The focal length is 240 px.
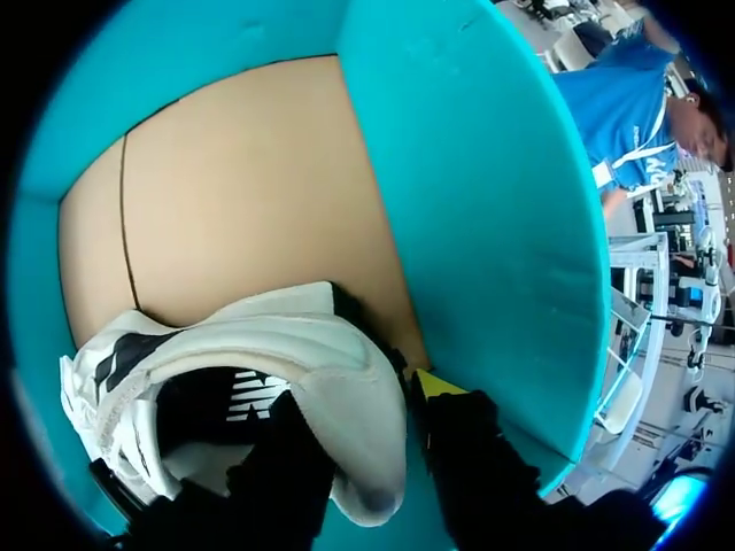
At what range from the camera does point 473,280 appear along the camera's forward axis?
10.2cm

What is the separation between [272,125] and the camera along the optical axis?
13.4 cm

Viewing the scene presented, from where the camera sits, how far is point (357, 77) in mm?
125

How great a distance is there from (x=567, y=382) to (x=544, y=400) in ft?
0.056

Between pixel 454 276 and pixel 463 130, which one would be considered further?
pixel 454 276

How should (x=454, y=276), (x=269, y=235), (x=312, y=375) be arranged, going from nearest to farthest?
1. (x=312, y=375)
2. (x=454, y=276)
3. (x=269, y=235)

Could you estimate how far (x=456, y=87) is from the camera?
65 millimetres

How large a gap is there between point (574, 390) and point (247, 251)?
18.4 centimetres

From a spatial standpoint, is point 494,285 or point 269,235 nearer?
point 494,285

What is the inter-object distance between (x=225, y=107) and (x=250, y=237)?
0.113 metres

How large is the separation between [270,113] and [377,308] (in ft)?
0.548

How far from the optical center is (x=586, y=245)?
0.047 m

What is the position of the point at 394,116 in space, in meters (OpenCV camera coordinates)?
(0.005, -0.091, 0.110)

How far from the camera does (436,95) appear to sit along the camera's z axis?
7.6 centimetres

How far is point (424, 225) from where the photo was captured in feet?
0.414

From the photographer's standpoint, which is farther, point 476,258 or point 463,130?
point 476,258

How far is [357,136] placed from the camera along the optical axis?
0.154 m

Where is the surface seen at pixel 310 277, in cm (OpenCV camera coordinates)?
(-4.8, -0.3, 15.2)

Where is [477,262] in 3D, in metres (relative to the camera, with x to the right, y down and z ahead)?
(0.039, -0.008, 0.096)

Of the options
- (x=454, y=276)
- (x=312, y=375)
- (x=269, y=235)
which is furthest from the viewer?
(x=269, y=235)

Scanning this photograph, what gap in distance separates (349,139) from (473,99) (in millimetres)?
114

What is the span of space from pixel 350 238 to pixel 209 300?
0.351ft

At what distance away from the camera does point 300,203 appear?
14.6cm
